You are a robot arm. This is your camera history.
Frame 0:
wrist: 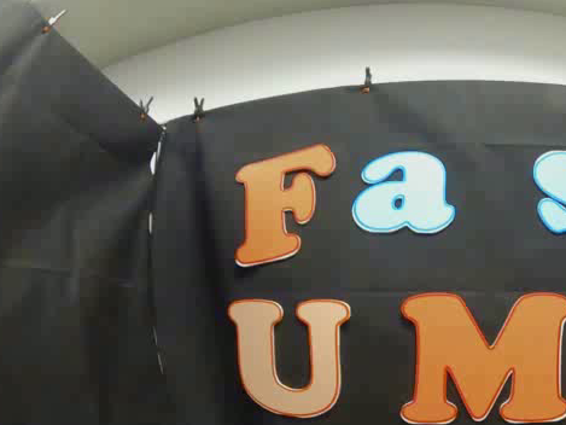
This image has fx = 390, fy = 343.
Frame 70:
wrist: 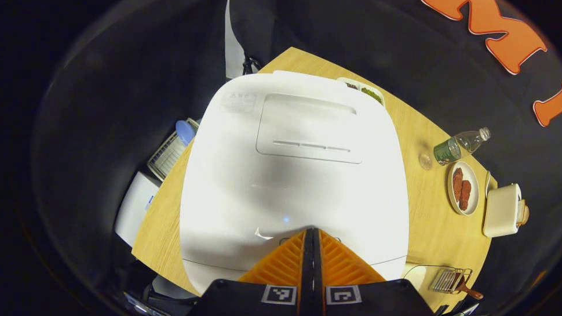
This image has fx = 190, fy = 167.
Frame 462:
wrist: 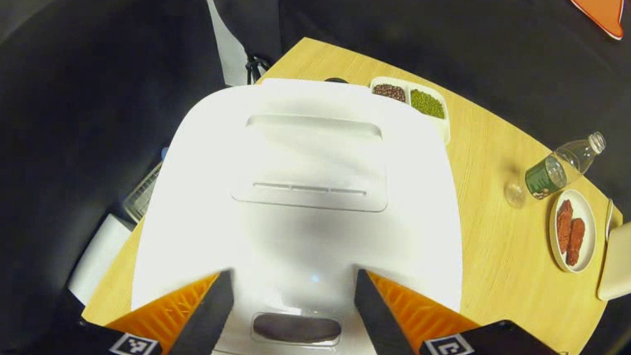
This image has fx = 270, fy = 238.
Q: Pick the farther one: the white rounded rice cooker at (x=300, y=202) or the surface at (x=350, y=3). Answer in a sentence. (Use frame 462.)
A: The surface at (x=350, y=3) is more distant.
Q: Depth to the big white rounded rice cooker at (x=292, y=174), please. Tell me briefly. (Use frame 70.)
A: 17 centimetres or so.
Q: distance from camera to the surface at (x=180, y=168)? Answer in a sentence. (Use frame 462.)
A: That's 18 centimetres.
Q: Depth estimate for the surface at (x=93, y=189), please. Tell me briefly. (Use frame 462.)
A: Maybe 64 centimetres.
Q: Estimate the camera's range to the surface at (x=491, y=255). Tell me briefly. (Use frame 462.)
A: Roughly 35 centimetres from the viewpoint.
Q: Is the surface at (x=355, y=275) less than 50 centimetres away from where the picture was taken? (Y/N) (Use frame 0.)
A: N
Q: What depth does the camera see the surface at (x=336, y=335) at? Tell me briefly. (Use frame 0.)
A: About 83 centimetres.
